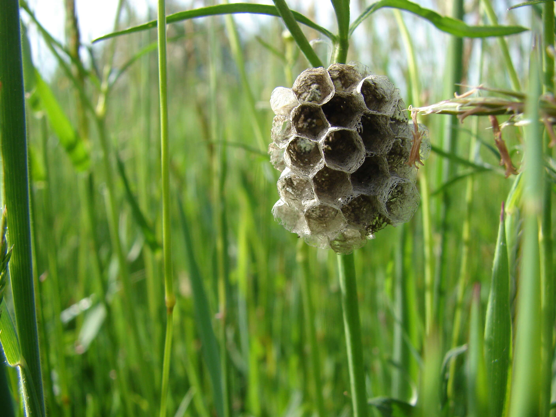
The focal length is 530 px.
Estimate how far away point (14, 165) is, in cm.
6.1
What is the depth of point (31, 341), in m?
0.06
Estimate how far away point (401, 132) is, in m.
0.07
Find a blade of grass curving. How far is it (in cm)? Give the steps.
Position in the image: (221, 11)
Endpoints: (93, 39), (330, 31)
Apparent size = √((330 - 93)² + (39 - 31)²) = 237 px
Real size ≈ 3.1 cm
Depth = focal length · real size / apparent size = 530 · 3.1 / 237 = 6.9 cm
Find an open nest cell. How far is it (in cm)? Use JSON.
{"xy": [343, 150], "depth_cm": 7.4}
